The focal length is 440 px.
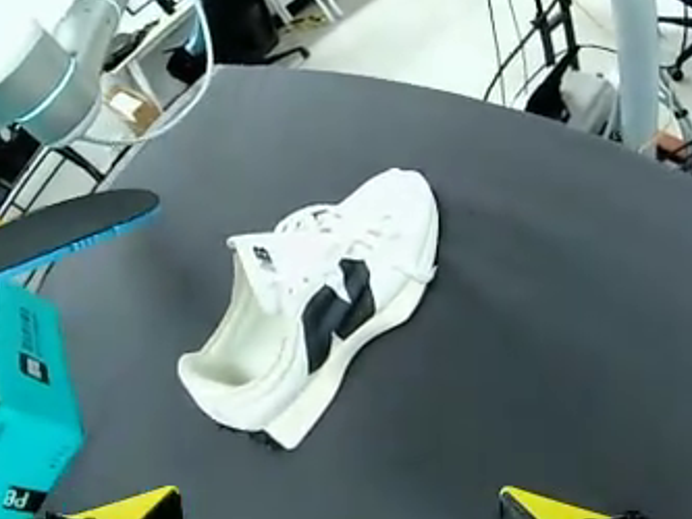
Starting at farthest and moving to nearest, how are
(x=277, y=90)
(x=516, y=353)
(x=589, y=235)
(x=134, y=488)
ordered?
(x=277, y=90)
(x=134, y=488)
(x=589, y=235)
(x=516, y=353)

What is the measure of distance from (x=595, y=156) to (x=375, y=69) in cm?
203.4

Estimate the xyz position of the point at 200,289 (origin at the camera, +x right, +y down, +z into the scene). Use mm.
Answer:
(-189, 36, 548)

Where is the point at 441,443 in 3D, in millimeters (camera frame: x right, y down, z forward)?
(74, 139, 309)

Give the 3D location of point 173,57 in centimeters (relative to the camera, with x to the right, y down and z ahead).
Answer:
(-108.4, -134.8, 247.2)

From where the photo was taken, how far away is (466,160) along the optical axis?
0.46 m

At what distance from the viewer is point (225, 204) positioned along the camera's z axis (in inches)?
24.92

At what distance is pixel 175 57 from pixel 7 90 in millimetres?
2469

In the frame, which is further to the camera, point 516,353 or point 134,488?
point 134,488

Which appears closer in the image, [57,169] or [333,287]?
[333,287]

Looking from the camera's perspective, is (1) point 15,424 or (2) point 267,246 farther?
(1) point 15,424

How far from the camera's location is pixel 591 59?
5.253 feet

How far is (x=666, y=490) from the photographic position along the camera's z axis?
211mm

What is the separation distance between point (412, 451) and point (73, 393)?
1.825 ft

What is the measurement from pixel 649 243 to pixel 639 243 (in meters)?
0.01

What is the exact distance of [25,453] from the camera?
446 mm

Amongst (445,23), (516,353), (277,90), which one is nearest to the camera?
(516,353)

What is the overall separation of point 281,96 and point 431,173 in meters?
0.40

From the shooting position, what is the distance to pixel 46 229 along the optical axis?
216mm

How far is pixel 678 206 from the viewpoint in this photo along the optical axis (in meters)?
0.32

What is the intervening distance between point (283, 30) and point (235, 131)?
9.874 ft

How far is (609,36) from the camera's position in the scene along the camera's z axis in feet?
5.49

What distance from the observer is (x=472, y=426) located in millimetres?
305
